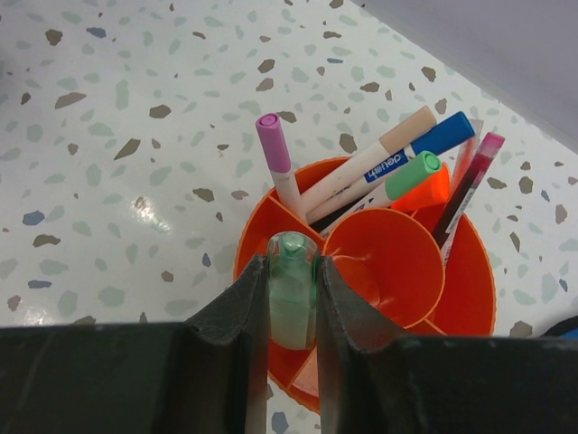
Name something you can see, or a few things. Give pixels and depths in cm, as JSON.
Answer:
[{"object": "stubby green-capped tube", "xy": [291, 294], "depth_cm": 14.2}]

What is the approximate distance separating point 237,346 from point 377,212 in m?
0.14

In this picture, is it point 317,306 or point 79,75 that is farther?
point 79,75

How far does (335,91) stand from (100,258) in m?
0.26

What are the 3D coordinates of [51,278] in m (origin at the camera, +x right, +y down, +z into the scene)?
(-0.185, 0.043, 0.265)

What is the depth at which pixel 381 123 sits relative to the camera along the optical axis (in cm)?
34.2

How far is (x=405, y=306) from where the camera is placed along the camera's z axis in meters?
0.19

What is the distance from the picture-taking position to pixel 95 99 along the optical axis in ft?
1.04

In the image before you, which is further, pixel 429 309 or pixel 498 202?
pixel 498 202

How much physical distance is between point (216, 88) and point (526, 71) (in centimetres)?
32.1

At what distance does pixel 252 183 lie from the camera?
0.31 meters

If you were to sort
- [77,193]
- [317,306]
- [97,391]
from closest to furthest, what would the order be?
[97,391], [317,306], [77,193]

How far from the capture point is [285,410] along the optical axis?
256 millimetres

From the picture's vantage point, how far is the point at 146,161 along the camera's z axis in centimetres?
30.4

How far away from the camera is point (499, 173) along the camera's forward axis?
0.34 m

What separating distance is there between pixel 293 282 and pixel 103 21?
355 mm

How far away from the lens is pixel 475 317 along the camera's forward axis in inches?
7.97

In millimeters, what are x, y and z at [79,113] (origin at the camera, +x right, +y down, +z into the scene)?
(-191, -96, 310)
